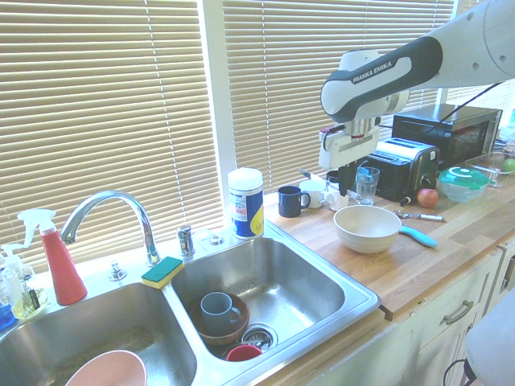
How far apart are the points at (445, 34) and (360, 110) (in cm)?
19.0
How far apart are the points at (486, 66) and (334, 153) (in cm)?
35.1
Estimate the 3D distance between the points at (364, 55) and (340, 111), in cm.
15.7
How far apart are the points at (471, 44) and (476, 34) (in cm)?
1.2
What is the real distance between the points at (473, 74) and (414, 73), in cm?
7.2
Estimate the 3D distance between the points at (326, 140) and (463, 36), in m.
0.338
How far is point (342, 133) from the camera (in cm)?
74.7
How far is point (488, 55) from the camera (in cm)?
39.7
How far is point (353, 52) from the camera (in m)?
0.666
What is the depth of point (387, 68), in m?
0.490
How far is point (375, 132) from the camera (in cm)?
80.6
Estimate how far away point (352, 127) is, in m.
0.726
